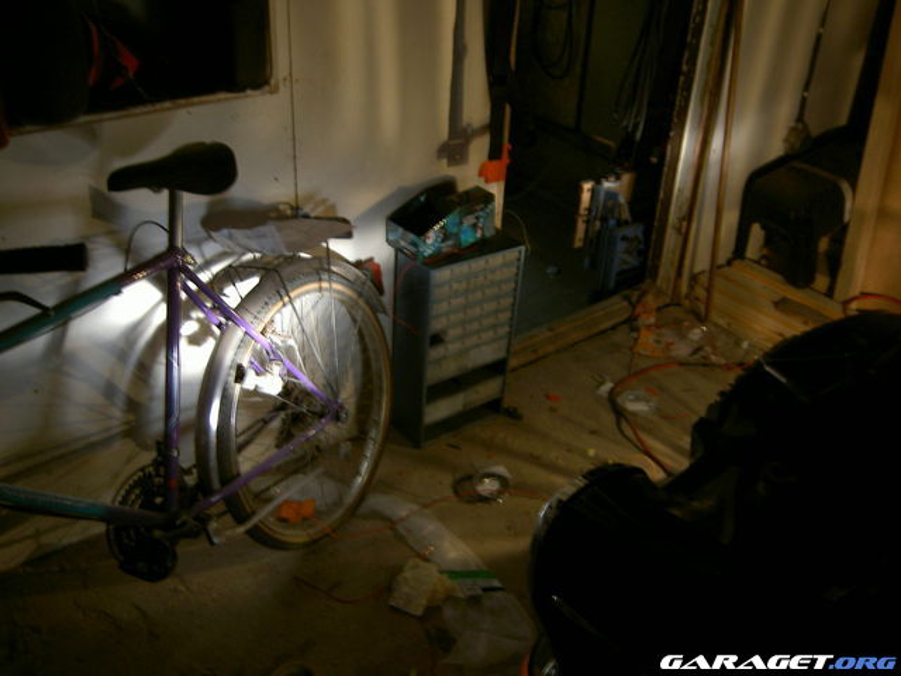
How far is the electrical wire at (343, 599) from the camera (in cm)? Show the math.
Endpoints: (296, 583), (380, 594)
True size ≈ 19.3 cm
Apparent size = √((380 - 296)² + (594 - 583)²) = 85 px
Focal length ≈ 880 px
Depth = focal length × true size / apparent size = 880 × 19.3 / 85 = 199.8 cm
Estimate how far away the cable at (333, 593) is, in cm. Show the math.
Endpoints: (296, 583), (380, 594)
True size ≈ 19.3 cm
Apparent size = √((380 - 296)² + (594 - 583)²) = 85 px
Depth = focal length × true size / apparent size = 880 × 19.3 / 85 = 199.8 cm
